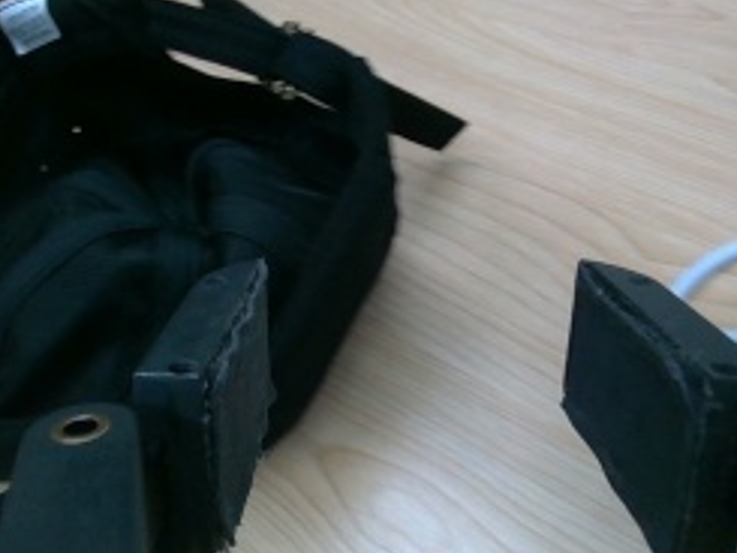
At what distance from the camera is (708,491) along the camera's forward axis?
0.073 meters

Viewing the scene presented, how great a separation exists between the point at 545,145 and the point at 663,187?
0.049 m

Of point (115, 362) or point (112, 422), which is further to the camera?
point (115, 362)

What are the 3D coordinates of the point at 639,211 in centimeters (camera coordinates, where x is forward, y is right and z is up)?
(23.6, 9.8, 2.3)

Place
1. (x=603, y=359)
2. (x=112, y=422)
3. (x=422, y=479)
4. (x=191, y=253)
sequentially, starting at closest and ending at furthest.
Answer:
(x=112, y=422), (x=603, y=359), (x=422, y=479), (x=191, y=253)

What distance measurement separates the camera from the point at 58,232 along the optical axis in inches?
8.53

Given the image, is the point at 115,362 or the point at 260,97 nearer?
the point at 115,362

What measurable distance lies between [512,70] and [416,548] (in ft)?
0.720

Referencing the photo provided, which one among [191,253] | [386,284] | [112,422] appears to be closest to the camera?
[112,422]

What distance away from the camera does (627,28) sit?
313 mm

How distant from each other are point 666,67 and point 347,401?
20.9cm

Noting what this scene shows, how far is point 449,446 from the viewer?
18.8cm

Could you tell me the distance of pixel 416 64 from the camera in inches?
12.54

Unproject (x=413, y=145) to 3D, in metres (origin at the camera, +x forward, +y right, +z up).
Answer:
(0.278, 0.019, 0.056)

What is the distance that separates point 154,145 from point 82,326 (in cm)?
8.5

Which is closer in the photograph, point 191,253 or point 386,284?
point 191,253

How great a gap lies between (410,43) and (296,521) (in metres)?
0.243

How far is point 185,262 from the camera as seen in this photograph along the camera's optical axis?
20.5 cm

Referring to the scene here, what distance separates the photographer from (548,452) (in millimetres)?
183

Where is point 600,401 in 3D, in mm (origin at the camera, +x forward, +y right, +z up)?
(93, 33, -18)

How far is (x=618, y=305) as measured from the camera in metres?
0.091

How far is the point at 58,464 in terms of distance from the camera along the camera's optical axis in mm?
62

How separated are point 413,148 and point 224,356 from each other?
21.3 cm
